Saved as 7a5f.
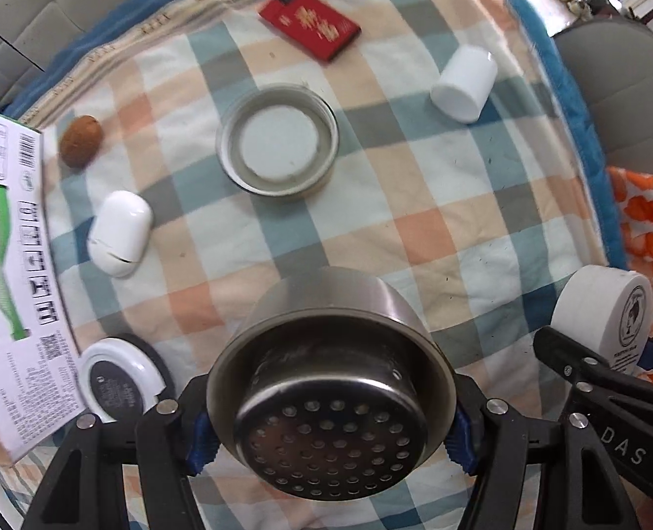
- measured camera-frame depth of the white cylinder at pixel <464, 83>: 14.0cm
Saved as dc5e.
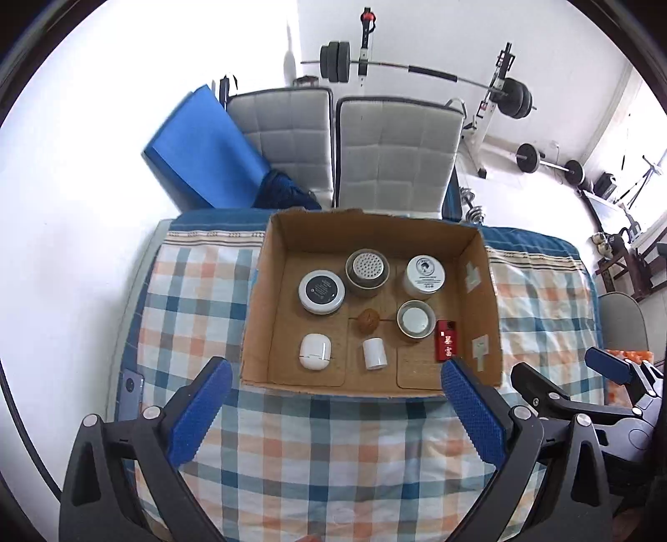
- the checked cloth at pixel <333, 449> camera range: 32.5cm
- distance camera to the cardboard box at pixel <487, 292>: 33.4cm
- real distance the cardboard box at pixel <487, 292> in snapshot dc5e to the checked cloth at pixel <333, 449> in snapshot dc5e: 32.8cm
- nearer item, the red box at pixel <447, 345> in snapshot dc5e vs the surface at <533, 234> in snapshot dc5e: The red box at pixel <447, 345> in snapshot dc5e
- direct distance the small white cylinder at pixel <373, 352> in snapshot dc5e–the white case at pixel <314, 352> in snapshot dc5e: 8.6cm
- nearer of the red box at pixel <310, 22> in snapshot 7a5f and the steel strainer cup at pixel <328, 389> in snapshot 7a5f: The steel strainer cup
